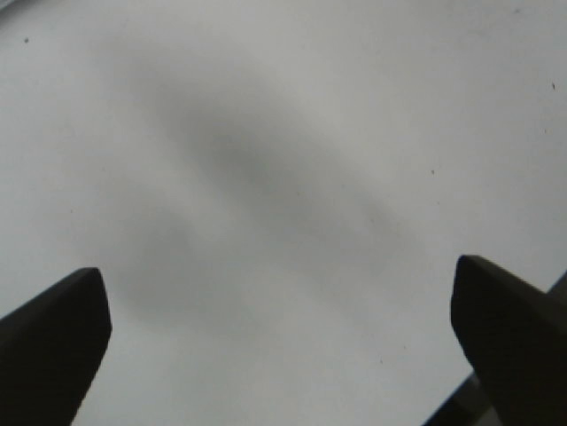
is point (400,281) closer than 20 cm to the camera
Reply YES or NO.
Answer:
NO
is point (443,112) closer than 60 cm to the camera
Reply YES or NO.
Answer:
YES
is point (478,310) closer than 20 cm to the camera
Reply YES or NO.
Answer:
YES
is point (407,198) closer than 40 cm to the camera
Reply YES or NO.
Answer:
YES
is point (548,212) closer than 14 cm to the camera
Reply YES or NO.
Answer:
NO
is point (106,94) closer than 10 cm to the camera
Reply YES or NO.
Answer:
NO
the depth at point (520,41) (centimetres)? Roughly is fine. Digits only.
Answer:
28
